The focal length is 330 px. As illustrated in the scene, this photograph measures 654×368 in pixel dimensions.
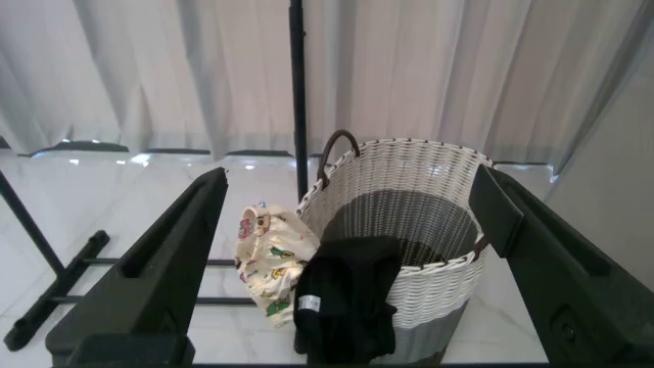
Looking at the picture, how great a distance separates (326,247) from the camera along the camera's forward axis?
43.4 centimetres

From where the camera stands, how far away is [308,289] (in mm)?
446

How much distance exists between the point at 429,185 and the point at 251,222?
1.731 ft

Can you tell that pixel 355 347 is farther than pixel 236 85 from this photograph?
No

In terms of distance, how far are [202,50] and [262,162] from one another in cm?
53.9

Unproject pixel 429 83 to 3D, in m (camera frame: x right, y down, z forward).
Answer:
(0.445, -0.429, 1.391)

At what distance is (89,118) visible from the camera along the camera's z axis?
1572 millimetres

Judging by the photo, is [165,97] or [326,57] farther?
[165,97]

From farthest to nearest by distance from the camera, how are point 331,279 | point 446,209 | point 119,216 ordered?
point 119,216
point 446,209
point 331,279

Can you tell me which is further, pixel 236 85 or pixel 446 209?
pixel 236 85

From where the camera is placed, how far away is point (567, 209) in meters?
1.209

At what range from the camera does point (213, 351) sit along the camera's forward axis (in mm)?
823

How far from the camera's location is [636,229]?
3.155 ft

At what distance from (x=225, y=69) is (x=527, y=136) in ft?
4.557

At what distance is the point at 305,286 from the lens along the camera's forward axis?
0.448 meters

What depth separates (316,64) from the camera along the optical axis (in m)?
1.347

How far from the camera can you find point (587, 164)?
1.158 m

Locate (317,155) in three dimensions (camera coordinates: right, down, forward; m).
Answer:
(-0.032, -0.139, 1.578)

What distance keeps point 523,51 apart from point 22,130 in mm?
2229

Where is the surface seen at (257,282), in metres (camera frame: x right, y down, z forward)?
(-0.100, 0.146, 0.498)

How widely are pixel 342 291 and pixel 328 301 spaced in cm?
2.3

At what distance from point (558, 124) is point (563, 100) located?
11.0 cm

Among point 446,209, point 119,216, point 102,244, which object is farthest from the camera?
point 119,216
